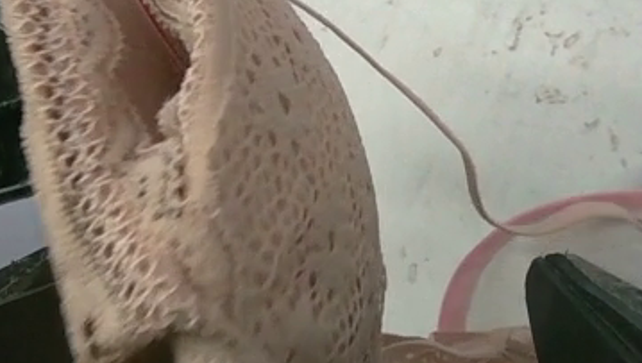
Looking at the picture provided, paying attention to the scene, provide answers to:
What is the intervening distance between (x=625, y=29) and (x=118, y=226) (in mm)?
361

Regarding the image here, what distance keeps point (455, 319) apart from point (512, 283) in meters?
0.03

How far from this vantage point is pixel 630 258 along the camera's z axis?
258 mm

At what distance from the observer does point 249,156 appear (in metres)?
0.09

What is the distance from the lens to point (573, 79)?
403mm

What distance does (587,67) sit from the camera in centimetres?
40.0

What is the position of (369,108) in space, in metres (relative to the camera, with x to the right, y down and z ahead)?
(0.033, -0.050, 0.525)

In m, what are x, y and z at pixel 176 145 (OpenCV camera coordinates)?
(-0.017, -0.004, 0.089)

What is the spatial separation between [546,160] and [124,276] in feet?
1.13

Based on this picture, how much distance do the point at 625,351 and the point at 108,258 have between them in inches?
2.67

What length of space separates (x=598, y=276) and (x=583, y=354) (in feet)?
0.04

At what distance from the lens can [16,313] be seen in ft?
0.38

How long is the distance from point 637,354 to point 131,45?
76mm

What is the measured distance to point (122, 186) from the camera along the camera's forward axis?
0.09m

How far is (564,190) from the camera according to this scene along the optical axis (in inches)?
15.14

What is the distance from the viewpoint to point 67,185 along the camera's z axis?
0.287 feet

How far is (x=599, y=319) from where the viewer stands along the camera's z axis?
112 mm

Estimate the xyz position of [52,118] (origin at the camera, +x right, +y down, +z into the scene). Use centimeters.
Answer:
(-3.1, -0.7, 9.1)
